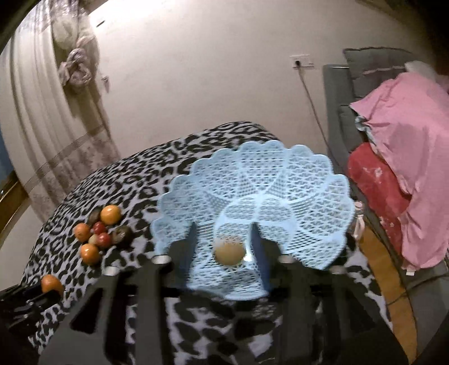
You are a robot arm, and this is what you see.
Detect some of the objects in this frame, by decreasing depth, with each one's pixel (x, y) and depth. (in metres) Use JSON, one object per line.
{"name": "grey cushion", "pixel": [352, 137], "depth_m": 0.888}
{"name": "white wall socket", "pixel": [306, 60], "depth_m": 0.868}
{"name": "dark brown fruit", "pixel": [94, 217], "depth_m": 0.286}
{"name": "brown round fruit", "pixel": [110, 215], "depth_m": 0.270}
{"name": "red fruit", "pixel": [99, 227], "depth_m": 0.257}
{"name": "brown round fruit", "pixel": [81, 231], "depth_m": 0.248}
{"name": "red fruit", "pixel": [104, 240], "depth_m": 0.229}
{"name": "dark brown fruit", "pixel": [122, 235], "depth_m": 0.228}
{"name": "light blue plastic basket", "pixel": [296, 200], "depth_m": 0.211}
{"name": "brown round fruit", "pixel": [90, 255], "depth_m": 0.199}

